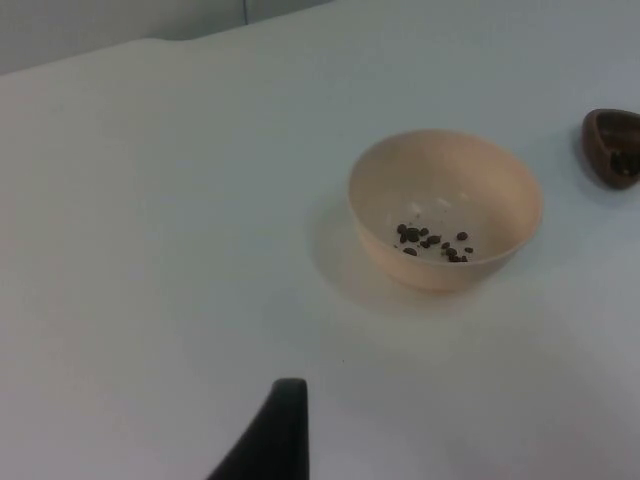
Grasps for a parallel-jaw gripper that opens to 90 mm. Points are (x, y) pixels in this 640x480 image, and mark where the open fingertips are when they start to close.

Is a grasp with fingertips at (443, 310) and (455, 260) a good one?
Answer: Yes

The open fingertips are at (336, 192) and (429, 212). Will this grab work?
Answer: Yes

